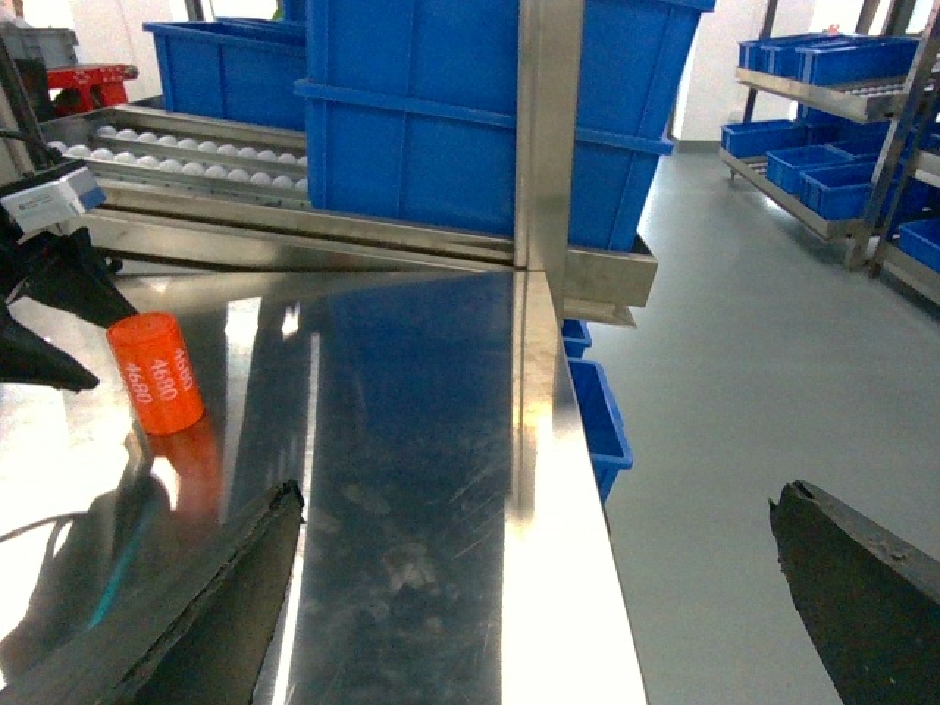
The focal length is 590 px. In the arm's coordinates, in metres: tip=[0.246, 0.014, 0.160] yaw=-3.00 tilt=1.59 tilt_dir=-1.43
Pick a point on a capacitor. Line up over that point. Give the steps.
Capacitor: at (156, 375)
Where the gripper would land: below the picture
Error right in the picture ≈ -0.244 m
Error up in the picture ≈ 0.283 m
Picture right, in the arm's axes = (cos(yaw), sin(yaw)) = (cos(-3.00), sin(-3.00)) = (-0.990, -0.141)
Picture up, in the arm's axes = (-sin(yaw), cos(yaw)) = (0.141, -0.990)
Move = error right × picture right + error up × picture up = -0.244 × (-0.990, -0.141) + 0.283 × (0.141, -0.990) = (0.281, -0.246) m
New position = tip + move = (0.246, 0.014) + (0.281, -0.246) = (0.527, -0.232) m
Length of the move = √(0.281² + (-0.246)²) = 0.373 m
Lined up before the move (within 0.02 m)? 0.373 ≥ 0.02, so no
